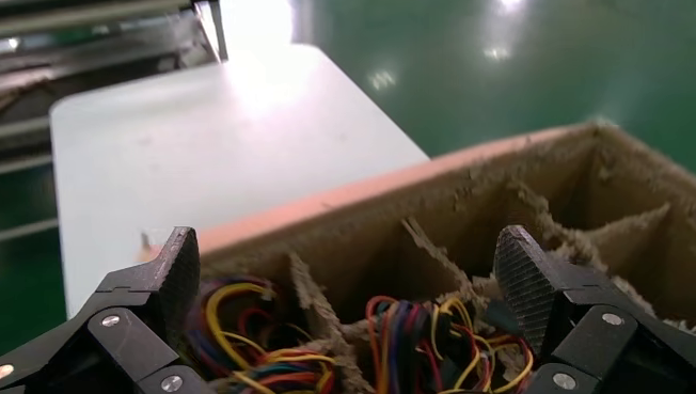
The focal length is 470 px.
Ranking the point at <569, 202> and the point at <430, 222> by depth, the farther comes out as the point at <569, 202>.
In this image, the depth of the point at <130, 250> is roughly 0.623 meters.
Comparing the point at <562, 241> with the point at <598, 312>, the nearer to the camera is the point at <598, 312>.
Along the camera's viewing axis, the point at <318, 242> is 0.314 meters out.
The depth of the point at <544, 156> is 0.372 meters.
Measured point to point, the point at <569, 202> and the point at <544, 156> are 0.064 meters apart.
